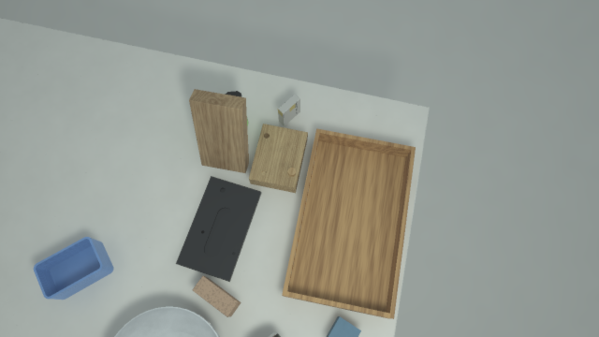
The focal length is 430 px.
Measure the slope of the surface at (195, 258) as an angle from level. approximately 0°
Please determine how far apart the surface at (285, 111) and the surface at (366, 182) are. approximately 0.199 metres
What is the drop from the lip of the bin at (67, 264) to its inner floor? approximately 0.043 metres
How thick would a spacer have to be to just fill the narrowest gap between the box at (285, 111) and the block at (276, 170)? approximately 0.016 metres
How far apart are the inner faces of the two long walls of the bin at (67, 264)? approximately 0.058 metres
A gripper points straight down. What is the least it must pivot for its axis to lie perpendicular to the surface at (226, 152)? approximately 72°
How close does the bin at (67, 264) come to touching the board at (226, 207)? approximately 0.111 metres
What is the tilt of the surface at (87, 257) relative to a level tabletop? approximately 0°
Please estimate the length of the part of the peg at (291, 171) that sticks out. approximately 0.012 metres
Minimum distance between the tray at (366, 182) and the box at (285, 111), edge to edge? approximately 0.060 metres
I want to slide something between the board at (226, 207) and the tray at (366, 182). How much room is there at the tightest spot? approximately 0.078 metres
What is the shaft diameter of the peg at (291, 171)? approximately 0.014 metres
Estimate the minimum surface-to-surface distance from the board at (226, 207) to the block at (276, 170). approximately 0.010 metres
